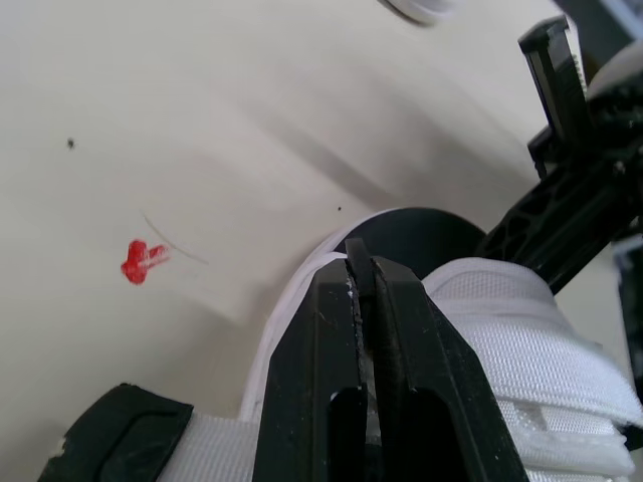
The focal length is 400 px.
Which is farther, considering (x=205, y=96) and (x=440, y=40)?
(x=440, y=40)

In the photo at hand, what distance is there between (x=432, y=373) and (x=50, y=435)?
79 mm

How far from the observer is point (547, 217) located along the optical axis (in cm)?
13.7

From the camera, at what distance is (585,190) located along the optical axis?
0.448 feet

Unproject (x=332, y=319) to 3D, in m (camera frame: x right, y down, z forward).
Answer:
(0.002, 0.014, 0.070)

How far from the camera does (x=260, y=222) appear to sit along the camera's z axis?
0.130 m

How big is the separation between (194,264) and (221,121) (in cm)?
5.5

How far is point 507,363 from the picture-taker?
0.088 meters

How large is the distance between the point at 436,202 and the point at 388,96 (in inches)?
2.39

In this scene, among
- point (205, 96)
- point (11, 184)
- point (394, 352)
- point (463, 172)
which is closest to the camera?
point (394, 352)

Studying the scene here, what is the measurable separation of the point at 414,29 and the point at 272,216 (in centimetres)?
18.2

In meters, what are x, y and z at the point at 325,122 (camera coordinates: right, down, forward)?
(0.001, -0.051, 0.166)

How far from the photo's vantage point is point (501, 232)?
14.7 centimetres

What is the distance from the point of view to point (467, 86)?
252mm

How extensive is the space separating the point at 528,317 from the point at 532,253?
4.0 cm

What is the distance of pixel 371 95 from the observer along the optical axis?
0.628ft

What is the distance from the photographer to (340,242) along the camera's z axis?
143 millimetres

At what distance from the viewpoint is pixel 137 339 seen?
0.098 metres

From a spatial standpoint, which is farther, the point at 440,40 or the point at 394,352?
the point at 440,40

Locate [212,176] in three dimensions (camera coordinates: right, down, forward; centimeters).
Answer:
(-3.6, -2.1, 12.7)

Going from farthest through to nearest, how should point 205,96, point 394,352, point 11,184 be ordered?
point 205,96 → point 11,184 → point 394,352

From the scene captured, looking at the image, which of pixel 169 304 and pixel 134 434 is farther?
pixel 169 304

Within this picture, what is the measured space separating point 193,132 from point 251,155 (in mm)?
21
